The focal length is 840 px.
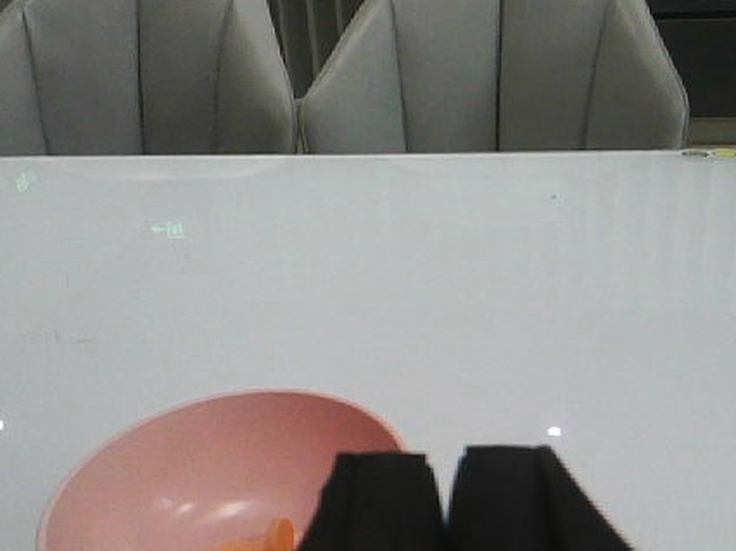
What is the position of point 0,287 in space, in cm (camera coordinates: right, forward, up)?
(-26.8, 65.0, -0.9)

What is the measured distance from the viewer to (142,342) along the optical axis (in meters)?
0.555

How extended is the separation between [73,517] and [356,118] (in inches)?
31.17

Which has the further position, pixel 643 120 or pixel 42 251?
pixel 643 120

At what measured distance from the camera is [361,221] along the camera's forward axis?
0.713 metres

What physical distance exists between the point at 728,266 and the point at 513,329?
0.582 feet

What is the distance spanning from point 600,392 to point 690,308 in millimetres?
120

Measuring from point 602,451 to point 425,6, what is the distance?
31.70 inches

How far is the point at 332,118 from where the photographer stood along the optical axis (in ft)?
3.470

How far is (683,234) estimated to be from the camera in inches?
25.15

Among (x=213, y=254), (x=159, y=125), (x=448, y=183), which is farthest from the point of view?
(x=159, y=125)

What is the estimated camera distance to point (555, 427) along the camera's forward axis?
43.5 centimetres

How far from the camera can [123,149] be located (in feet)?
3.931

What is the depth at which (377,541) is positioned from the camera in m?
0.089

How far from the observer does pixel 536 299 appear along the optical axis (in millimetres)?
563

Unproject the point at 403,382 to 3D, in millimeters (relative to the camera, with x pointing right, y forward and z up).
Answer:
(20, 486, -62)

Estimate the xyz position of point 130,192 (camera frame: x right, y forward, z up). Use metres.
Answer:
(-0.224, 0.827, 0.078)

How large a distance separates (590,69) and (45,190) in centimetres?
63.6

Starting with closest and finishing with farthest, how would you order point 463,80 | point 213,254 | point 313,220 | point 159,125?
point 213,254
point 313,220
point 463,80
point 159,125

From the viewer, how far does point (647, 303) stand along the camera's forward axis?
546 millimetres

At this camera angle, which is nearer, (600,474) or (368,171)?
(600,474)

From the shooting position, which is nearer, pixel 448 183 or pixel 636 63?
pixel 448 183

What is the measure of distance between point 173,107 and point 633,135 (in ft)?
1.984
